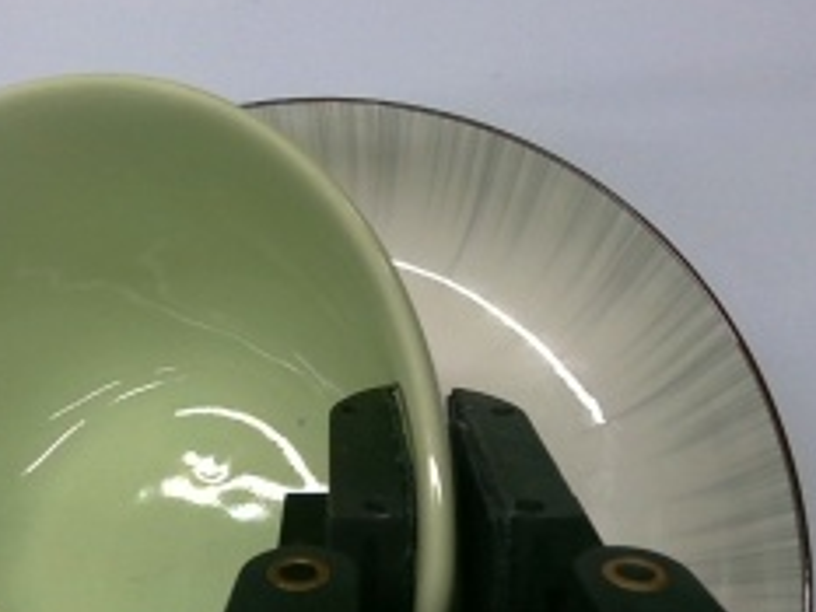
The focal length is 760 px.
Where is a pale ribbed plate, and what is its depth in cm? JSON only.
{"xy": [576, 323], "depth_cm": 14.6}
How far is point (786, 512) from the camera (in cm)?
11.7
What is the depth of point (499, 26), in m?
0.197
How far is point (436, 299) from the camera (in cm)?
15.9
